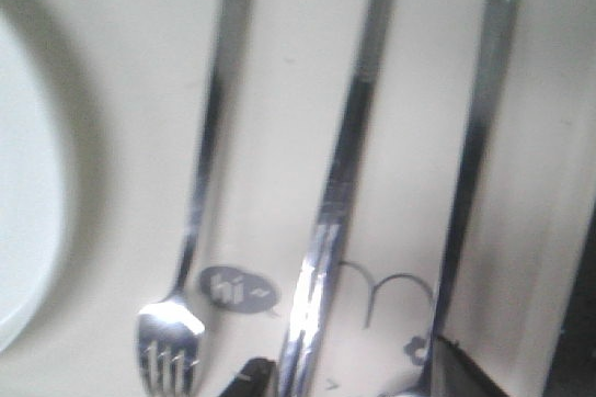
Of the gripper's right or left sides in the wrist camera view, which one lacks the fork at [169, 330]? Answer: right
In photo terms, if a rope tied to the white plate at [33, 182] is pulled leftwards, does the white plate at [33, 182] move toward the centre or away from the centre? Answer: away from the centre
